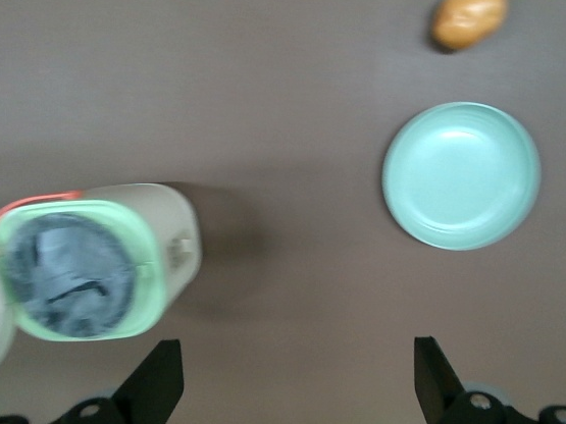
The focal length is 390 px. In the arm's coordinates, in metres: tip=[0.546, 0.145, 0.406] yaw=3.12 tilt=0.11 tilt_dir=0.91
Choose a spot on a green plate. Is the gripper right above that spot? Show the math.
Green plate: at (461, 166)
Going straight down, the gripper lands at: (339, 174)
Gap right in the picture ≈ 0.167 m
Gap up in the picture ≈ 0.011 m
Picture right, in the arm's axes = (cos(yaw), sin(yaw)) = (cos(3.12), sin(3.12)) = (-1.000, 0.022)
Picture up, in the arm's axes = (-sin(yaw), cos(yaw)) = (-0.022, -1.000)
Move = gap right * picture right + gap up * picture up = 0.167 * (-1.000, 0.022) + 0.011 * (-0.022, -1.000) = (-0.167, -0.007) m
New position = tip + move = (0.546, 0.145) + (-0.167, -0.007) = (0.379, 0.138) m
Distance to move = sqrt((-0.167)^2 + (-0.007)^2) = 0.167 m
Lined up (within 0.02 m)? 0.167 >= 0.02, so no
